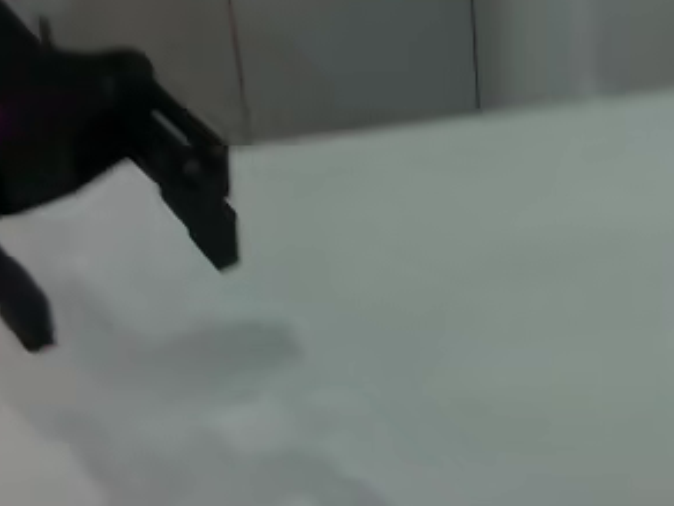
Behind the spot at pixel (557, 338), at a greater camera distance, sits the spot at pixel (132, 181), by 17.9 cm.
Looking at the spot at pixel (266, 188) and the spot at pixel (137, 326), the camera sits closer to the spot at pixel (137, 326).
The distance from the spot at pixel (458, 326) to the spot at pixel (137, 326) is 13.8 cm.
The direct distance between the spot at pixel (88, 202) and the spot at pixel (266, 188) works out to 9.0 cm.
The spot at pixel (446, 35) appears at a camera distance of 191.2 cm.
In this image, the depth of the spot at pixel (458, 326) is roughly 59.8 cm.
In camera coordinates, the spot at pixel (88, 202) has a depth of 74.1 cm.
